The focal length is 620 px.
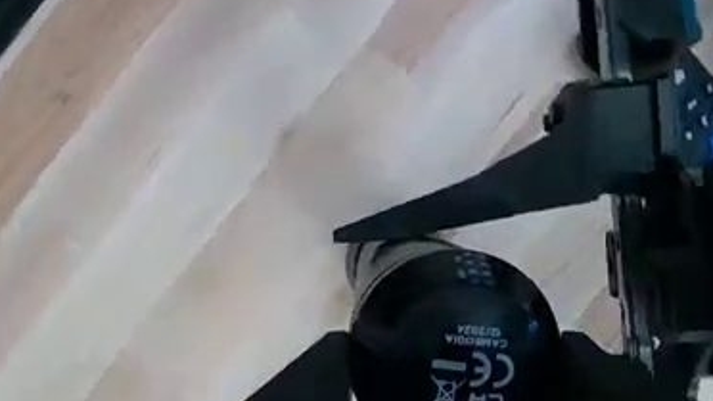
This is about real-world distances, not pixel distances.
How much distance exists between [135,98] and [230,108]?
0.159 ft

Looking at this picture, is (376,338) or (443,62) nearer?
(376,338)

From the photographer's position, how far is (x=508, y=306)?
0.316 feet

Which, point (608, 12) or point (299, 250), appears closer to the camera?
point (608, 12)

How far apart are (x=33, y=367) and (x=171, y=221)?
100 millimetres

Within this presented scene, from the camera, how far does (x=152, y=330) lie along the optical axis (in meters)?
0.318

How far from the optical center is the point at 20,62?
1.095 ft

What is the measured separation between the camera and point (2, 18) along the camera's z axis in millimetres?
338

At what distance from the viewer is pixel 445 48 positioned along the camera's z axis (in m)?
0.329

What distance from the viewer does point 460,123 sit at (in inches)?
12.84

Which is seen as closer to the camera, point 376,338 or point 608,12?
point 376,338

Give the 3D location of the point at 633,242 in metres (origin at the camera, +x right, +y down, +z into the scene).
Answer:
(0.073, 0.011, 0.158)

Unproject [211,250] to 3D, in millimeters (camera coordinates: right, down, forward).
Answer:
(-73, 26, 323)

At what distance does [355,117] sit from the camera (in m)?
0.327

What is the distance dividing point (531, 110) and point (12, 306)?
0.283 m

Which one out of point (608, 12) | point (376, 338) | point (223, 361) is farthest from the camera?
point (223, 361)

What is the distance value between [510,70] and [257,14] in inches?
5.27

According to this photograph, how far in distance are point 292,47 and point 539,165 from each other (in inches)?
7.92

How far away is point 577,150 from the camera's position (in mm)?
154

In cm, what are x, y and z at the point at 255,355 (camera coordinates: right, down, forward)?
(-5.1, 7.9, 31.7)

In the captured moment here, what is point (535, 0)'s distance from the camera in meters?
0.327

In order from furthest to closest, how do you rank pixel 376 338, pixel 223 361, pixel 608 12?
pixel 223 361 > pixel 608 12 > pixel 376 338

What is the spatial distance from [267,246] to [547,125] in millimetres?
189
